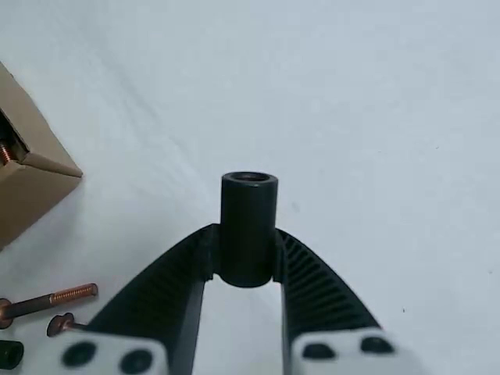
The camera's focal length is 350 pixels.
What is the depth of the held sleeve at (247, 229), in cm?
13.0
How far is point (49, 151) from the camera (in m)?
0.230
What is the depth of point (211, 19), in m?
0.269
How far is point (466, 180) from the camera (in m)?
0.236
